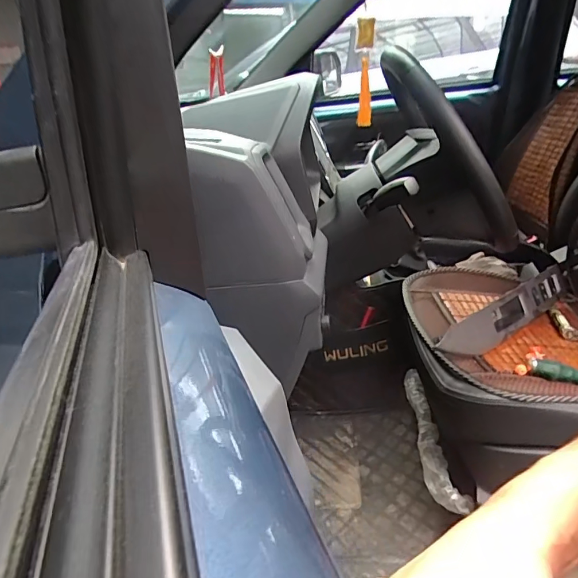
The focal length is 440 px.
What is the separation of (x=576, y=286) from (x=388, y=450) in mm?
589

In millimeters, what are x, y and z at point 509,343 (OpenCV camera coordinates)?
(398, 98, 799)

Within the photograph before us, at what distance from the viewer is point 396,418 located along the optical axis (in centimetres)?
108.0

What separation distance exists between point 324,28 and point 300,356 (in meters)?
1.356

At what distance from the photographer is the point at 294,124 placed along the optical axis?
1.886ft

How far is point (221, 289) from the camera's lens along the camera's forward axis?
51.1 centimetres

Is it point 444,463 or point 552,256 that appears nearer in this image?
point 444,463

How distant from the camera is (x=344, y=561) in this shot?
2.423 ft

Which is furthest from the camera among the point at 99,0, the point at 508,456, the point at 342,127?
the point at 342,127

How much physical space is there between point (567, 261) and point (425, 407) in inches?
21.48

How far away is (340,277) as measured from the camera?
2.471 ft

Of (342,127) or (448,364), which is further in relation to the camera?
(342,127)

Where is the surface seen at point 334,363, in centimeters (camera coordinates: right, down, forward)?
(11.3, 18.6, 109.7)

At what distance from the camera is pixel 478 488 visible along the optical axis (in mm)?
721

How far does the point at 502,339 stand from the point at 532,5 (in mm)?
1283

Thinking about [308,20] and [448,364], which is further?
[308,20]

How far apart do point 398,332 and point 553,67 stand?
116.0 centimetres

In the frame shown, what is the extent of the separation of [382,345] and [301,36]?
1.043m

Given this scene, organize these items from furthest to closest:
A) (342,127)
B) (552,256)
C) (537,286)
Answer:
1. (342,127)
2. (552,256)
3. (537,286)

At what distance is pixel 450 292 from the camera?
95.9cm

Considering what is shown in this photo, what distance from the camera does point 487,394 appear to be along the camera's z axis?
0.644m

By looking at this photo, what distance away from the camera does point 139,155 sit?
23.5cm

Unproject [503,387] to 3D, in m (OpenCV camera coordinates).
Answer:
(0.317, 0.145, 0.653)
